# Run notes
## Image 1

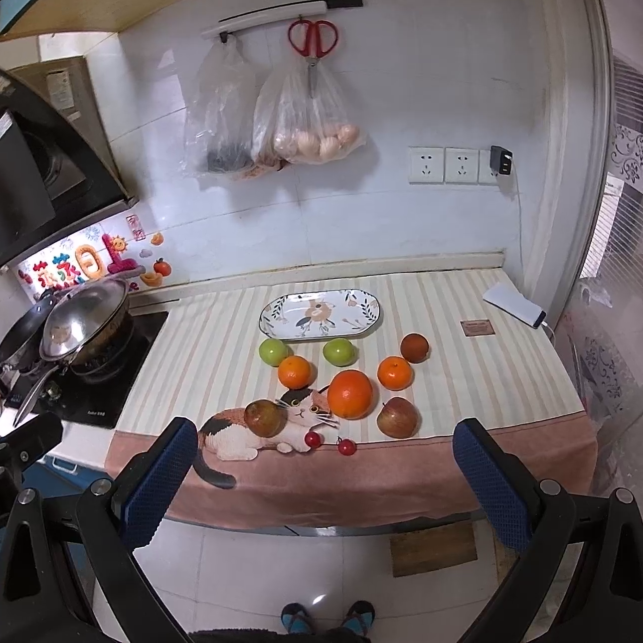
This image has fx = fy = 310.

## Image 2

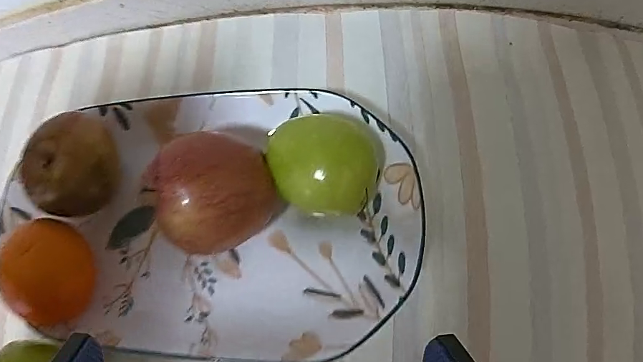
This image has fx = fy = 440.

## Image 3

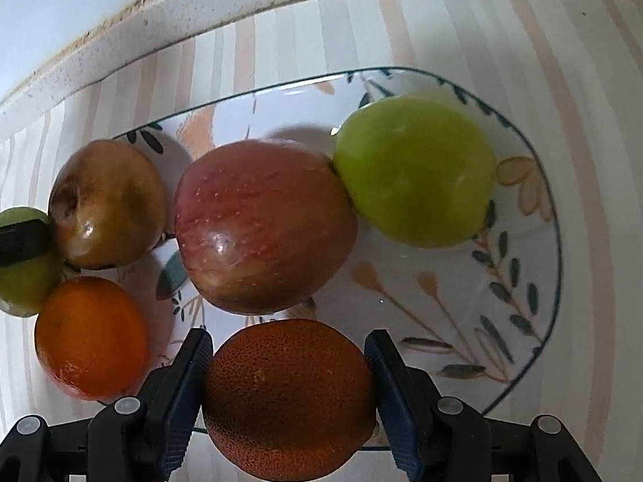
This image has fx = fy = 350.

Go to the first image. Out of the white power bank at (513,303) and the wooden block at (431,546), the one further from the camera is the wooden block.
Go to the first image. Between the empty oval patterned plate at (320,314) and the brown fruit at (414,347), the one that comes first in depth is the brown fruit.
